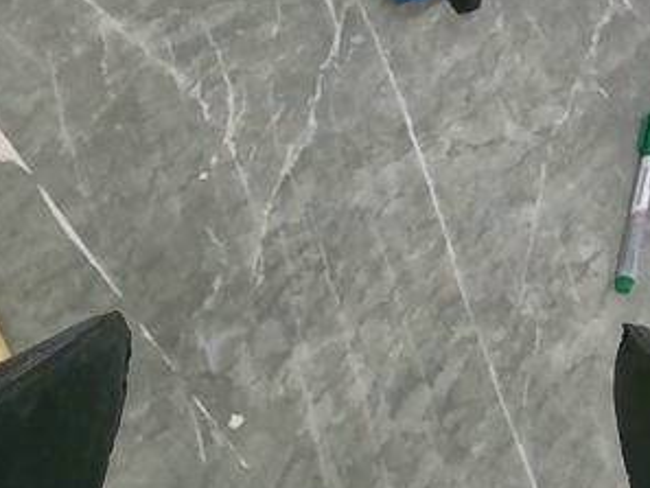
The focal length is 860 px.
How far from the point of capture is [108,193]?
41.0 centimetres

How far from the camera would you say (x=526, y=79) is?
0.531m

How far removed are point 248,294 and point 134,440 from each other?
86 millimetres

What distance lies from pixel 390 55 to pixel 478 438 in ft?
0.733

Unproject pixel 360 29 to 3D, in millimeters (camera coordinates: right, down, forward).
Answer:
(21, -125, 498)

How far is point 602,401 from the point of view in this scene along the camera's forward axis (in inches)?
18.35

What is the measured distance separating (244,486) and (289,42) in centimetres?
23.9

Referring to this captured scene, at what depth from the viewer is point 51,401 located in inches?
4.77

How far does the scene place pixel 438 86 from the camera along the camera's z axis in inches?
19.87

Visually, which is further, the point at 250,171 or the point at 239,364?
the point at 250,171

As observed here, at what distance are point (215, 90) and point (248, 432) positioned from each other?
0.175 meters

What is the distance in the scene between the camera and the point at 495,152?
50.2 cm

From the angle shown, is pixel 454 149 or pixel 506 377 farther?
pixel 454 149

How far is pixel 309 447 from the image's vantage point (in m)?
0.400

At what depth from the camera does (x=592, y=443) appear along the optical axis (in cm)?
45.3

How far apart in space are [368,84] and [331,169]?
0.062 m

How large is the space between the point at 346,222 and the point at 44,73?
0.536ft

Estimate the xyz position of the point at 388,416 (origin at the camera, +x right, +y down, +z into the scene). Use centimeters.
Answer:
(3.2, 8.4, 41.8)

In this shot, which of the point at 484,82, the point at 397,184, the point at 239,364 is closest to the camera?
the point at 239,364

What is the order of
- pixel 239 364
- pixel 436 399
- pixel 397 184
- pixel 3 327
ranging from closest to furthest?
pixel 3 327 < pixel 239 364 < pixel 436 399 < pixel 397 184

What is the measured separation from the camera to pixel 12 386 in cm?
11.1

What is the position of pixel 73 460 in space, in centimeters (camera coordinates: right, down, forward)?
(-3.6, 3.2, 12.8)
